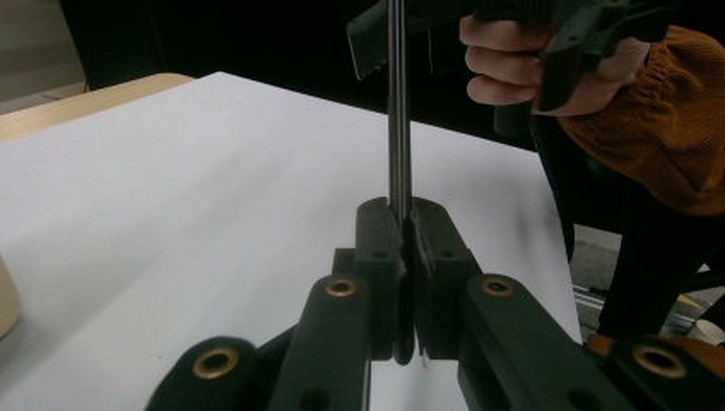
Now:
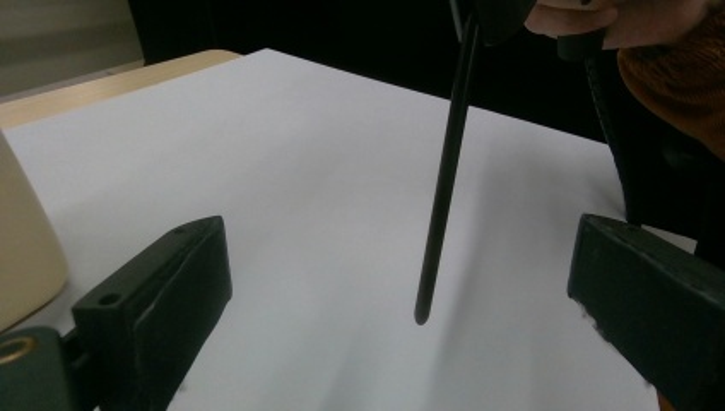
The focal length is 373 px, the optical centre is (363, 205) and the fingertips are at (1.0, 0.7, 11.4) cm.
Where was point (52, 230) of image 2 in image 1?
[5, 265]
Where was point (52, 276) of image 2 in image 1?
[4, 311]
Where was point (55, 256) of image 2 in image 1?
[8, 290]
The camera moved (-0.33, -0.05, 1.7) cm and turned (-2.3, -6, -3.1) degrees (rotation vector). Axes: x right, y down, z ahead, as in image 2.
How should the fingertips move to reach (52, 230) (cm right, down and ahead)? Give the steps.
Match in image 1: (5, 265)
Lens distortion: small, but the point shifts too little to triangulate reliably
Depth by eye: about 17.9 cm
Right of the camera: about -15.1 cm
Down from the camera: about 1.2 cm
From the fingertips = (right, down, depth) - fingertips = (-15.1, 1.2, 17.9) - (1.0, 0.7, 11.4) = (-16.1, 0.5, 6.5) cm
Between the fingers? no
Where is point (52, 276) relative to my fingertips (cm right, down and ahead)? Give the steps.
Match in image 1: (4, 311)
Lens distortion: small, but the point shifts too little to triangulate reliably
Depth by eye: about 18.2 cm
Right of the camera: about -15.4 cm
Down from the camera: about 3.5 cm
From the fingertips = (right, down, depth) - fingertips = (-15.4, 3.5, 18.2) - (1.0, 0.7, 11.4) = (-16.4, 2.8, 6.8) cm
Between the fingers? no
